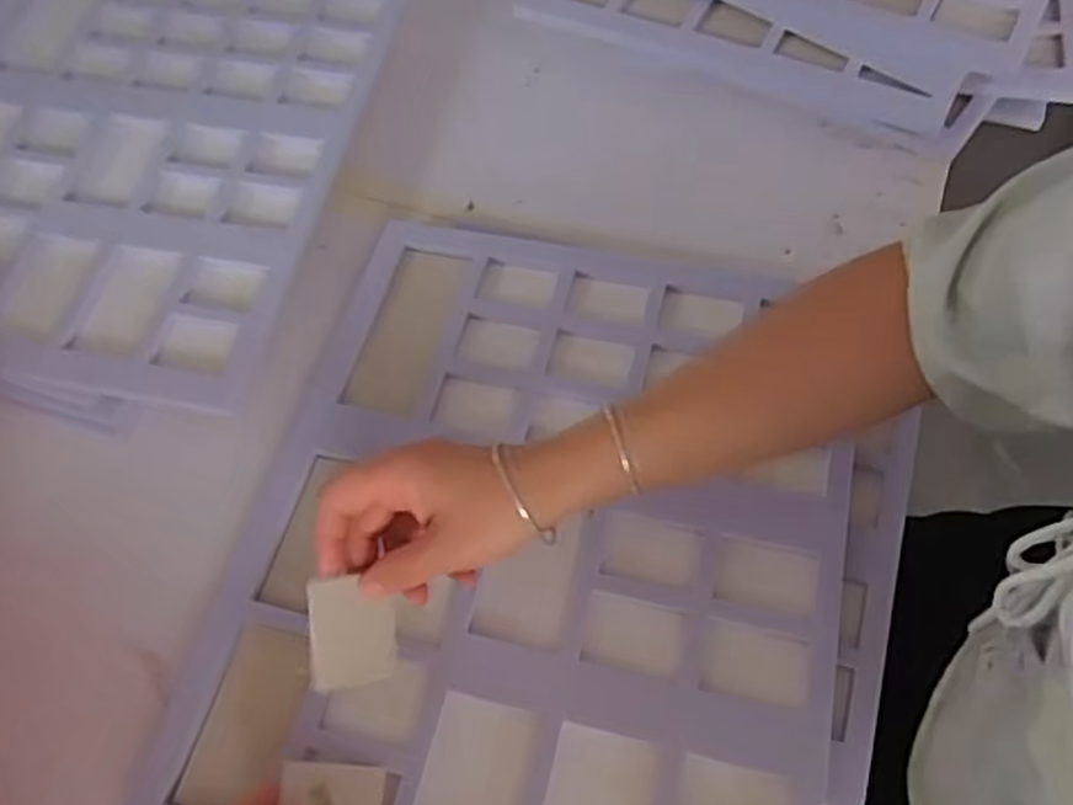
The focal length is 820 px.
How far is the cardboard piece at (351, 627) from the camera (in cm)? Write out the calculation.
Endpoints: (351, 574), (351, 688)
True size ≈ 5.7 cm
Size in the image = 688 - 574 = 114 px
Distance = focal length · true size / size in the image = 820 · 5.7 / 114 = 41.0 cm
